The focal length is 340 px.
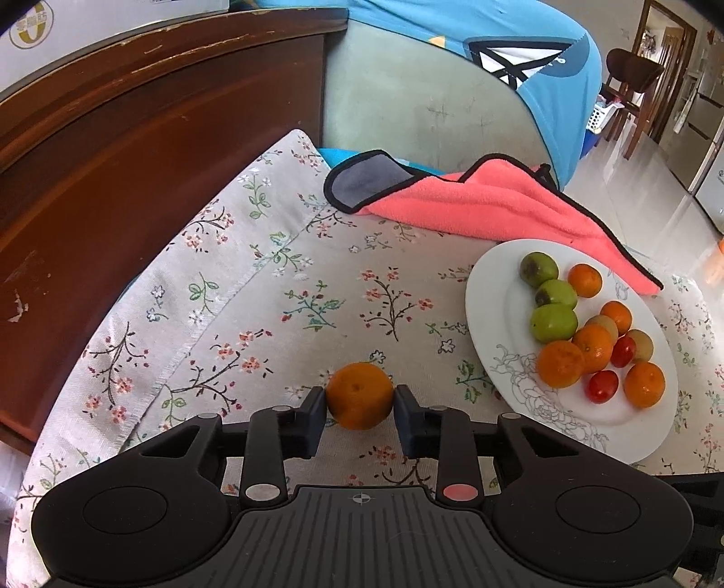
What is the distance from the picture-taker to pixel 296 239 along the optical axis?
26.7 cm

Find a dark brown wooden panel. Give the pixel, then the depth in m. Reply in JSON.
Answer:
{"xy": [136, 158], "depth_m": 0.155}

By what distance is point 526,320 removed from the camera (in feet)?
0.734

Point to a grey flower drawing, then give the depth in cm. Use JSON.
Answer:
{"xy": [537, 390], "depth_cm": 18.3}

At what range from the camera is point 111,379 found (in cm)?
15.6

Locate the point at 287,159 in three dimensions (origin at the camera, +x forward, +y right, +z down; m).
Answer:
(0.283, -0.070, -0.141)

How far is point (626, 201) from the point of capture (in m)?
1.177

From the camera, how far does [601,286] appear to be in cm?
23.3

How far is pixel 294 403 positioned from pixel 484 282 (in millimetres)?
155

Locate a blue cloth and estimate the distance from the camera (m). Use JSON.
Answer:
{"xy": [534, 59], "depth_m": 0.238}

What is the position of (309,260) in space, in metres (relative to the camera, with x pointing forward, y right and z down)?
(0.250, -0.040, -0.039)

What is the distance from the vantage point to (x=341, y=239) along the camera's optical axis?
0.271m

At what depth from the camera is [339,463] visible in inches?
6.29

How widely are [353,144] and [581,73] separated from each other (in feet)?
0.967

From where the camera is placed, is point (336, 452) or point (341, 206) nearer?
point (336, 452)

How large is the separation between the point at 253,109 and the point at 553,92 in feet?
0.979

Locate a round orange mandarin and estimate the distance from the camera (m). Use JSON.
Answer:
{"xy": [360, 395], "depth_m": 0.137}

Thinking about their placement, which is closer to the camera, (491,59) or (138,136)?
(138,136)

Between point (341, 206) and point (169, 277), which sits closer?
point (169, 277)

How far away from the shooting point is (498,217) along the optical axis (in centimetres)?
28.1

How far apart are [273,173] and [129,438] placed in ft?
0.762
